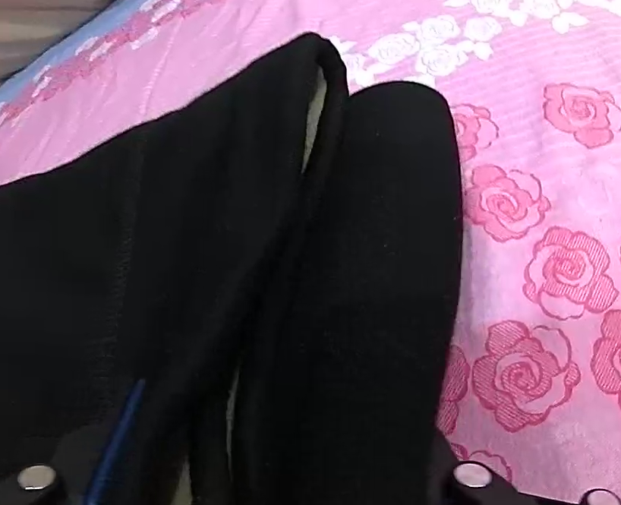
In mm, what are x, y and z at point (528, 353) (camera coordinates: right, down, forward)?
(66, 29, 128)

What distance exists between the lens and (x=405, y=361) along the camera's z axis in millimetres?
110

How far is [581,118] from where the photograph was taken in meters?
0.167

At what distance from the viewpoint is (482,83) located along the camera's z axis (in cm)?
20.1

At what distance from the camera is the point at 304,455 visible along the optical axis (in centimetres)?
10.4

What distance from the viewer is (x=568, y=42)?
193mm

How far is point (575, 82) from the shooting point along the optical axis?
0.179 meters

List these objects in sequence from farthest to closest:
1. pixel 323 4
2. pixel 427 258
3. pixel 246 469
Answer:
pixel 323 4 → pixel 427 258 → pixel 246 469

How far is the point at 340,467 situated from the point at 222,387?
0.131ft

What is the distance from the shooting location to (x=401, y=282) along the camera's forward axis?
0.407ft

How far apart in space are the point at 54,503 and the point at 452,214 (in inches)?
4.99

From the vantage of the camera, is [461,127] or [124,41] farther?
[124,41]

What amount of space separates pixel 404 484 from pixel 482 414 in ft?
0.162

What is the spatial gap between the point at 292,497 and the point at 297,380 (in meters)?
0.030

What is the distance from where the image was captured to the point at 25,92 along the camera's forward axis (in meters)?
0.544

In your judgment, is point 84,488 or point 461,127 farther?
point 461,127

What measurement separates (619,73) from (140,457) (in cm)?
23.6

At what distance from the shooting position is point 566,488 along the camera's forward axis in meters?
0.102

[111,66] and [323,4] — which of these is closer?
[323,4]

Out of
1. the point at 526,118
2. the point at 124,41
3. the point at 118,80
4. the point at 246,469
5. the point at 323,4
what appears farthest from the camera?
the point at 124,41

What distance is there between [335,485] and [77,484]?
2.14 inches

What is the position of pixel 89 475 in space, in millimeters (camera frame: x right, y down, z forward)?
(-41, 43, 75)

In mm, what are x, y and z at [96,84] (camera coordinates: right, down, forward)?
(-208, -170, 412)
